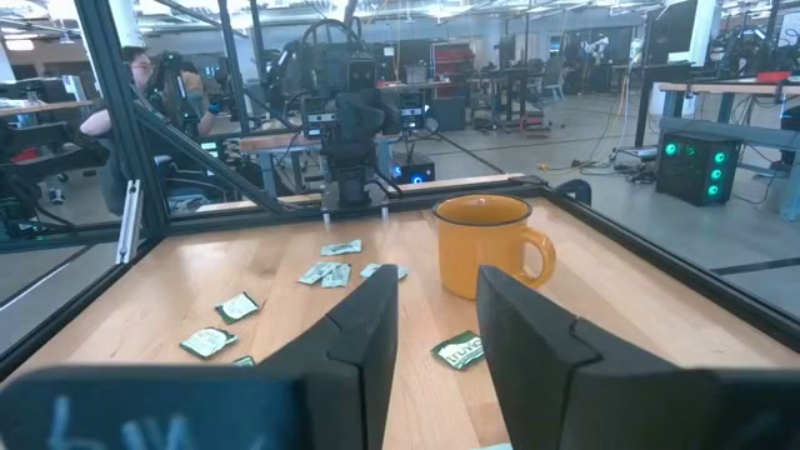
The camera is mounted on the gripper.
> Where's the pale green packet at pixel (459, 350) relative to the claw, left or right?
Right
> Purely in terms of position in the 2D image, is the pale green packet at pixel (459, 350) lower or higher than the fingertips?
Lower
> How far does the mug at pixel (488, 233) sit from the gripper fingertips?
About 32.2 cm
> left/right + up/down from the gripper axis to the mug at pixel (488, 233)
Right 8.1 cm, down 10.0 cm
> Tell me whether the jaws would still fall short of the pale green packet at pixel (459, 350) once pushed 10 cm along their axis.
Yep
